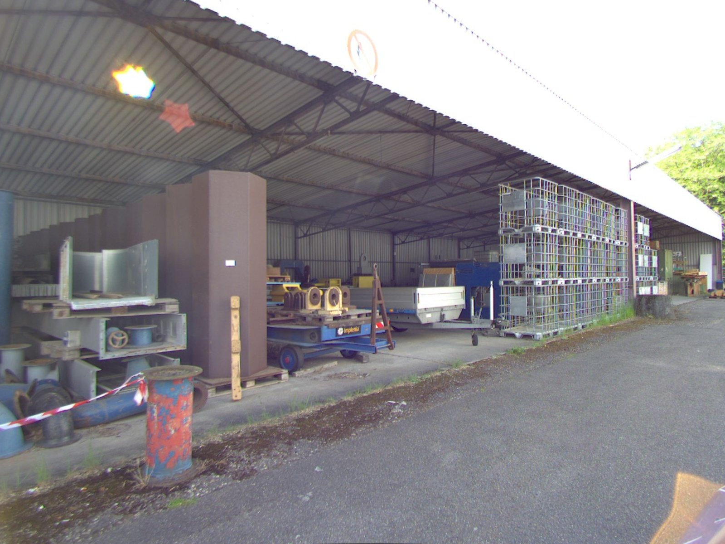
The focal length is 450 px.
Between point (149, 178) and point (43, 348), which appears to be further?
point (149, 178)

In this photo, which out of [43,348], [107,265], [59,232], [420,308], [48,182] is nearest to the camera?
[43,348]

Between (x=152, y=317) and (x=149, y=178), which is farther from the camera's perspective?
(x=149, y=178)

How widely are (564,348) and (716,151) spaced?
49.8 meters

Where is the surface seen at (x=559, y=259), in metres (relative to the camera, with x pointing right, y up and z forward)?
(4.65, 0.27, 10.49)

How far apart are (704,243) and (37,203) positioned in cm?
4287

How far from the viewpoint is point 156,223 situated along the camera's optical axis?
711cm

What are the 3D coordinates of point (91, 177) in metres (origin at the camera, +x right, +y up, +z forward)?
(-8.19, 2.75, 13.75)

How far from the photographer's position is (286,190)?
17.4 metres

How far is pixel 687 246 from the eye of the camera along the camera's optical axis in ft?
118

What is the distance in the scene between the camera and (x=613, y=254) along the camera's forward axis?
13.9 meters

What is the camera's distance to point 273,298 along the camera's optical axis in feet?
29.8

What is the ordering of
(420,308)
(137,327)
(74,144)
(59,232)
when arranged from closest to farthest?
(137,327), (420,308), (59,232), (74,144)

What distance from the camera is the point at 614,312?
43.8 ft

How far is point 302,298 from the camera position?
24.8 ft

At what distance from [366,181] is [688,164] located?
4010 centimetres

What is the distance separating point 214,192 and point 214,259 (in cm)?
80

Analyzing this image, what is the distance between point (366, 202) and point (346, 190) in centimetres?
153

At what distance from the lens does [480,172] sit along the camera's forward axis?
56.2ft

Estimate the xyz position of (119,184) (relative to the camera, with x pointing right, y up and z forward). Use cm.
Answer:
(-797, 278, 1494)

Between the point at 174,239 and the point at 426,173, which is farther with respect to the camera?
the point at 426,173

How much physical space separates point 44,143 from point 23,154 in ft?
3.70

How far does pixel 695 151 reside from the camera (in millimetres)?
43633
